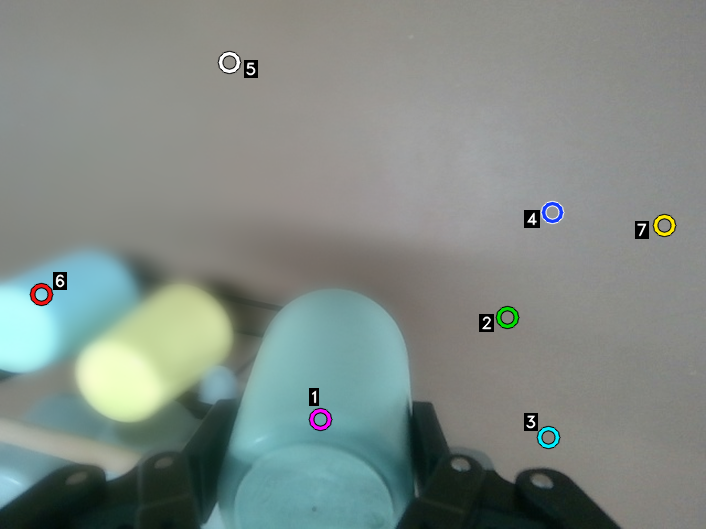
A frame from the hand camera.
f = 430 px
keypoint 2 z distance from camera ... 386 mm
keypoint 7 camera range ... 358 mm
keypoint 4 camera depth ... 367 mm
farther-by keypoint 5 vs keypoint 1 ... 260 mm
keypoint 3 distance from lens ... 398 mm
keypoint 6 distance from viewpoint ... 269 mm
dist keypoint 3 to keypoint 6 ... 428 mm
